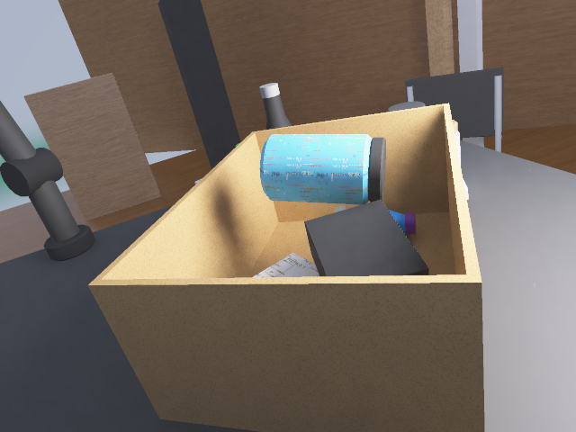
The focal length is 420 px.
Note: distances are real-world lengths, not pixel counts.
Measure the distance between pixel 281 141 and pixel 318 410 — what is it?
28.0 cm

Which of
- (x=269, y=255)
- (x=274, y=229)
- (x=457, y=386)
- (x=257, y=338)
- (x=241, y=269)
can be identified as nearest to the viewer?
(x=457, y=386)

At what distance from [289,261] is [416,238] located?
0.689 ft

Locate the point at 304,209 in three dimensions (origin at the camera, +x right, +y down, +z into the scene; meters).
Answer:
(0.029, -0.012, 0.716)

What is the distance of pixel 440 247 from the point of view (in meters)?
0.569

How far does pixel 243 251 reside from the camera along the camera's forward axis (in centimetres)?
60.6

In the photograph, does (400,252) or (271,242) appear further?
(271,242)

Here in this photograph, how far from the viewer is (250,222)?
0.635m

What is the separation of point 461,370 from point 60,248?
755 mm

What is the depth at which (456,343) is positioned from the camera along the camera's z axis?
272 millimetres

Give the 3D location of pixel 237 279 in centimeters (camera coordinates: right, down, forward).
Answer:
(-3.7, 4.7, 30.6)

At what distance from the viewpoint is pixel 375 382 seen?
311mm

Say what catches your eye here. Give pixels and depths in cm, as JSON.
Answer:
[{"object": "jar", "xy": [323, 168], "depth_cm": 45.2}]

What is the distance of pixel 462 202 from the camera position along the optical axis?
13.01 inches

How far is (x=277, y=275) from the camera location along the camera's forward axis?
1.573 ft

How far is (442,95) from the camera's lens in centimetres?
195.3

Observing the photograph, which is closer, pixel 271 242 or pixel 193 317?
pixel 193 317

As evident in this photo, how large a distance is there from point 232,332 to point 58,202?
617mm
